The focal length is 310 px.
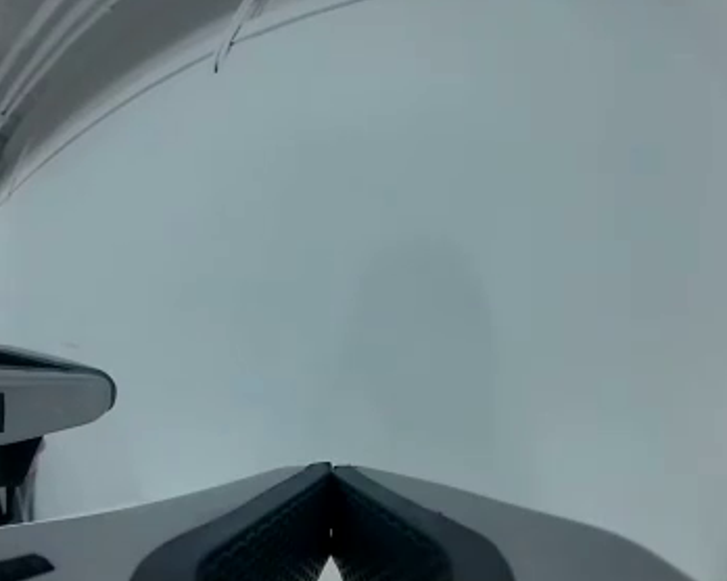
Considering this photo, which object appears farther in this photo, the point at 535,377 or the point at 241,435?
the point at 241,435

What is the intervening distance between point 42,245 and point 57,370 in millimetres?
1431

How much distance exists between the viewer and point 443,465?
38.0 cm

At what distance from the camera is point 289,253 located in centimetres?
54.3

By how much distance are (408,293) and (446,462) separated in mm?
241

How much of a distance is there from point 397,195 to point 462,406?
13.41 inches

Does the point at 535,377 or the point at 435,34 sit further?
the point at 435,34

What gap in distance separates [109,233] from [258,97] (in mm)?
578

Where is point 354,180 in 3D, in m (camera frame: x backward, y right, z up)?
(-0.549, -0.015, 0.196)

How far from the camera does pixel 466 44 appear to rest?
1.884ft

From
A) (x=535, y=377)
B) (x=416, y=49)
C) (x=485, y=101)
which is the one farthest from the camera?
(x=416, y=49)

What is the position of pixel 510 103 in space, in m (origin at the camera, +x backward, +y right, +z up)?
(-0.505, 0.268, 0.336)

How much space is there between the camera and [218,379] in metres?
0.513

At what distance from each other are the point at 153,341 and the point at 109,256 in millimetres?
362

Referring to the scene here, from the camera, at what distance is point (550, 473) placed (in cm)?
33.9

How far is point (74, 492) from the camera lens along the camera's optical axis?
0.544 metres

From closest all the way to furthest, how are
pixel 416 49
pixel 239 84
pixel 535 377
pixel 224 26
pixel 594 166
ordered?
pixel 535 377 → pixel 594 166 → pixel 416 49 → pixel 239 84 → pixel 224 26

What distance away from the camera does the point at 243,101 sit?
2.372 feet

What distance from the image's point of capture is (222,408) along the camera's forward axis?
1.622ft

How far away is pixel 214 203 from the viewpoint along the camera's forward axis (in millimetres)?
640

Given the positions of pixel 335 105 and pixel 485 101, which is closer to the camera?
pixel 485 101

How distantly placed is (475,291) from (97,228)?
106.9 centimetres

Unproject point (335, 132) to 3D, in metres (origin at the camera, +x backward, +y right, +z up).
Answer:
(-0.595, -0.052, 0.316)
